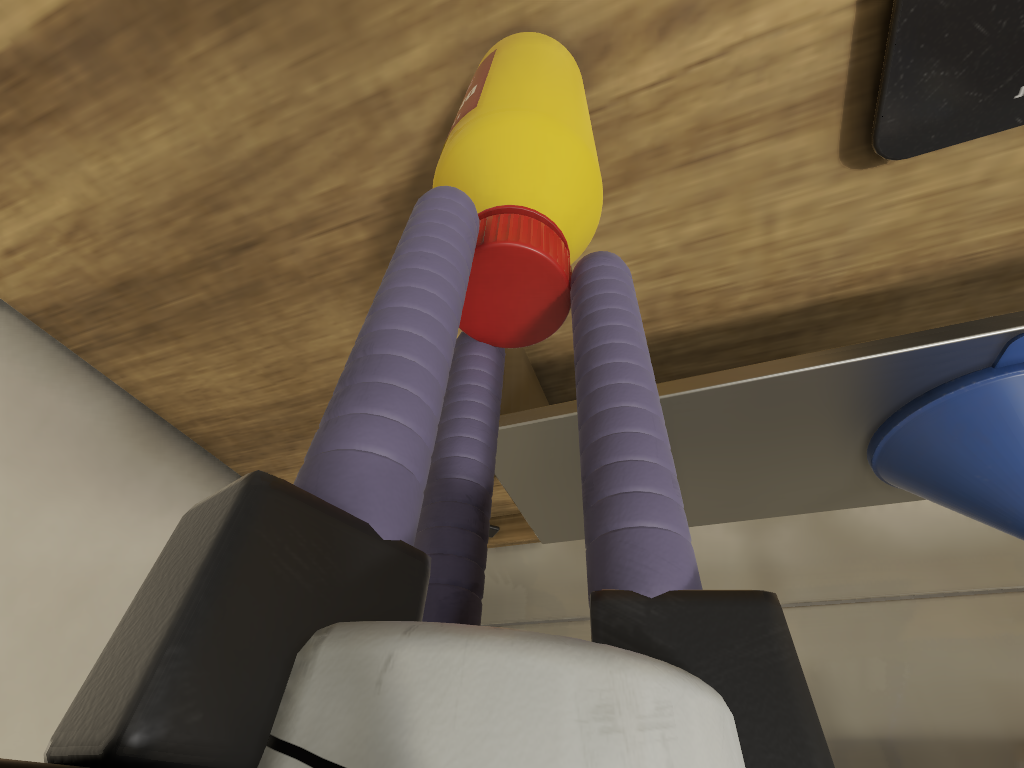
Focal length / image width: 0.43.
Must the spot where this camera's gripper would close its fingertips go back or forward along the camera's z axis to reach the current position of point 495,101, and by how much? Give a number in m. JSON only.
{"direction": "forward", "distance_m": 0.019}

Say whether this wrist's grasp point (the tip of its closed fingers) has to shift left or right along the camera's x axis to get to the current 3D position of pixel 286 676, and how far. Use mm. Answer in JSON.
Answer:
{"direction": "left", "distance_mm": 19}

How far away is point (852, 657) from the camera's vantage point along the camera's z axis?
0.418 metres

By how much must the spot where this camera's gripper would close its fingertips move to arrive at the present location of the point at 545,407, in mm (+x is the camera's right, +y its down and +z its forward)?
(21, 47, 149)

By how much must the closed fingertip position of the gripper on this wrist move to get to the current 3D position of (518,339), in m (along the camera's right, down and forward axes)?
(0.002, 0.019, 0.001)

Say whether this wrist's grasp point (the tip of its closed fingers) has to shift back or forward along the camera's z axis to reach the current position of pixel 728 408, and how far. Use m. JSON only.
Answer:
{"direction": "forward", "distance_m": 0.127}

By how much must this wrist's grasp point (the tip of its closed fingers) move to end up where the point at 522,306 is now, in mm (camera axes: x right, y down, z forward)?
(3, 11, -8)

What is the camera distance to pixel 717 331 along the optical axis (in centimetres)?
39.1

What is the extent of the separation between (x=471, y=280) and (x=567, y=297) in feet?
0.086

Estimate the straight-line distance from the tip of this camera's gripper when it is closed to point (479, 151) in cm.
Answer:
4.1

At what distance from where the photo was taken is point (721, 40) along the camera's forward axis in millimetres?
250

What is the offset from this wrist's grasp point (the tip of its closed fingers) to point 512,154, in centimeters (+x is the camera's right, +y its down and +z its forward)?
(0.1, -3.7, 0.3)

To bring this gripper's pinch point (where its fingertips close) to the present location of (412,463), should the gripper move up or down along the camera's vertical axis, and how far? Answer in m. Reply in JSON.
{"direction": "down", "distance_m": 0.043}

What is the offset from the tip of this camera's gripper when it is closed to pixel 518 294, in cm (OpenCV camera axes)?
(0.2, 0.8, -1.1)

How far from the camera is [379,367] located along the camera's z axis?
2.70 inches

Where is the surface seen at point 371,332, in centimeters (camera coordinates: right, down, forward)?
(-2.3, -0.8, 7.5)

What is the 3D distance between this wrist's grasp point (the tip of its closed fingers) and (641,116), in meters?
0.206

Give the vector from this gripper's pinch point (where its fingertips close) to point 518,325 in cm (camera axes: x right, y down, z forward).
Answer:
(0.2, 1.6, -0.3)

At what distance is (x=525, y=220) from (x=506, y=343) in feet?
0.116

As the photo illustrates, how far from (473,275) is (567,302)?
2.7 cm
